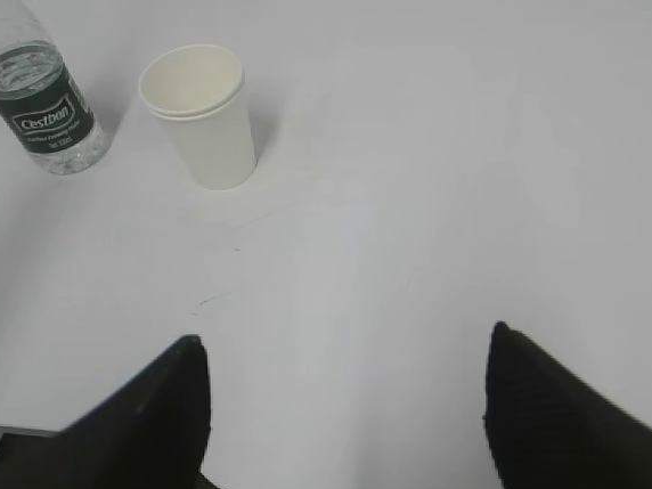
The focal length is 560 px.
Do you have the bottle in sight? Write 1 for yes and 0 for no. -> 1
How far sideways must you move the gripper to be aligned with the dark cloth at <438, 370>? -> I can't answer that: there isn't a dark cloth in the photo.
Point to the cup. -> <202, 114>
